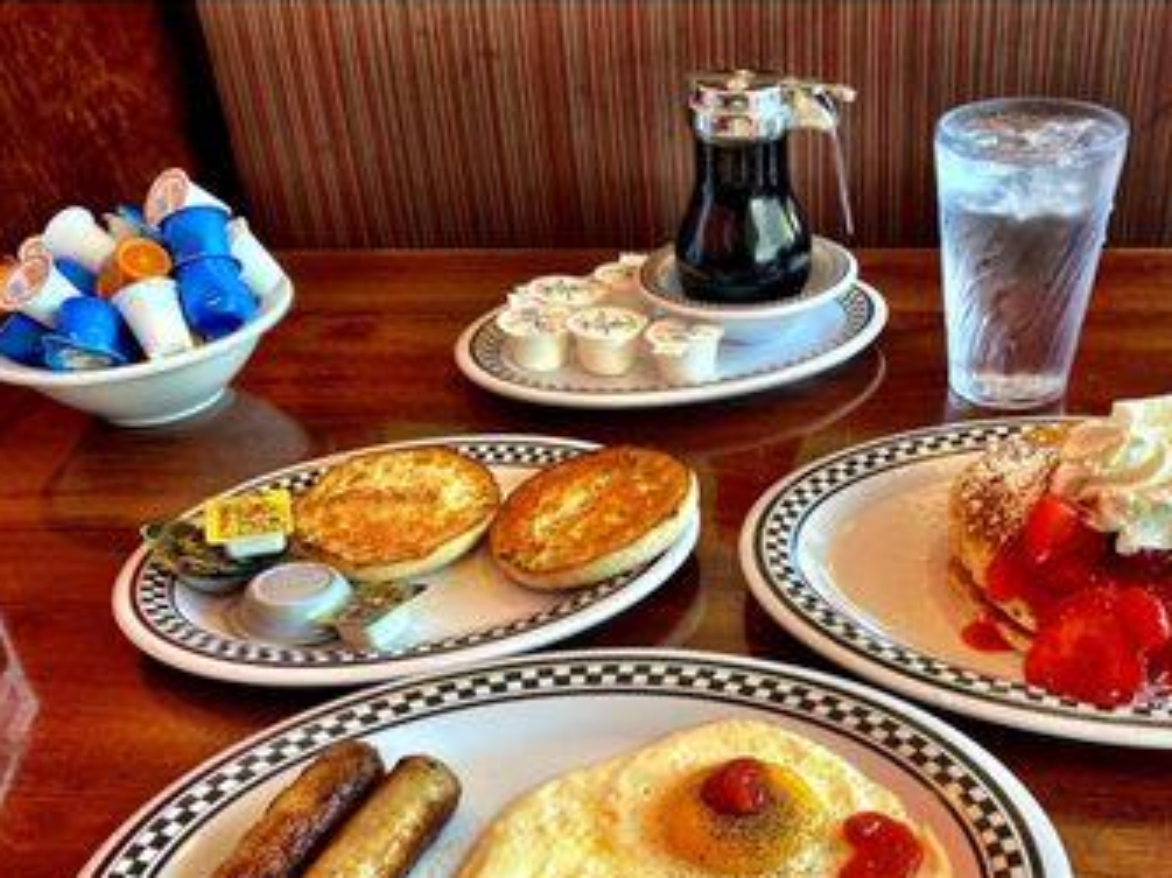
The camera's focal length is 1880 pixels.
Query: does the glass of water at (1023,239) exceed 500 millimeters in distance from the camera
(yes/no)
Result: yes
Query: Looking at this photo, what's the depth of the white ceramic bowl at (141,379)? Roughly is fine.
Result: about 782 millimeters
Query: Pick the farther one: pixel (722,439) or the strawberry topped pancake at (1138,554).
Result: pixel (722,439)
Query: Measure the straight-line distance from the white ceramic bowl at (141,379) to the strawberry topped pancake at (1138,554). Roughly is fine.
Result: about 415 millimeters
Query: distance from camera to pixel (1037,397)? Roughly is fine.
Result: about 804 millimeters
Query: Which object has the greater depth, pixel (641,19) or pixel (949,862)?
Result: pixel (641,19)
Query: How far is the glass of water at (1023,239) to pixel (722,439)? Roughly is fine.
Result: about 150 millimeters
